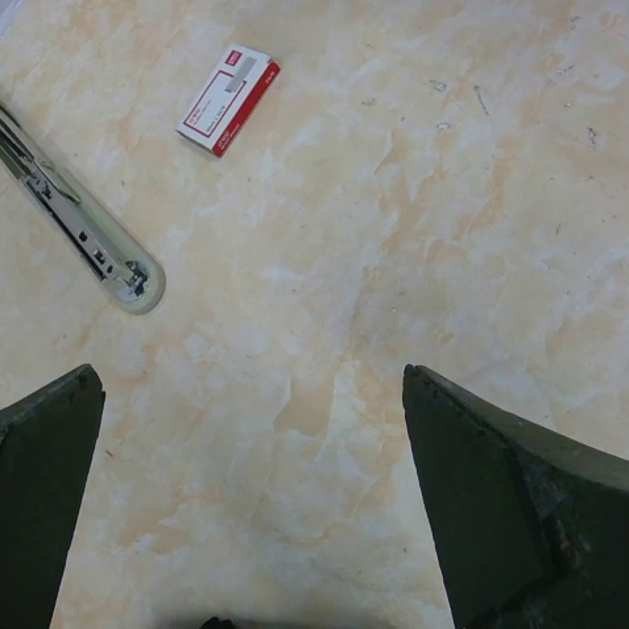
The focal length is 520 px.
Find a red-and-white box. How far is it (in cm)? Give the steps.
Location: (244, 74)
Edge pixels: (197, 143), (259, 51)
Size in pixels = sqrt((259 - 197)^2 + (143 - 51)^2) = 111 px
Real size: about 6.9 cm
Depth = focal length * real size / size in pixels = 520 * 6.9 / 111 = 32.3 cm
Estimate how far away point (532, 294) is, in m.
0.237
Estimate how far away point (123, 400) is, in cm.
32.9
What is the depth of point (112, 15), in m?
0.414
